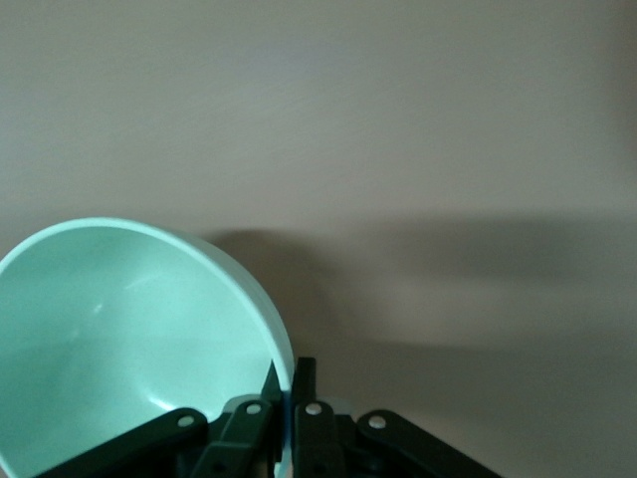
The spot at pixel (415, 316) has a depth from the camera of 17.9 cm.
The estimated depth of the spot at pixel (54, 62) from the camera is 19.9 cm.
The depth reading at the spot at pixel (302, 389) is 13.2 cm.
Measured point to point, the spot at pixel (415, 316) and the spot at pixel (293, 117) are 10.8 cm apart.
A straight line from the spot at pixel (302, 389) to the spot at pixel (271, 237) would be 7.9 cm long.
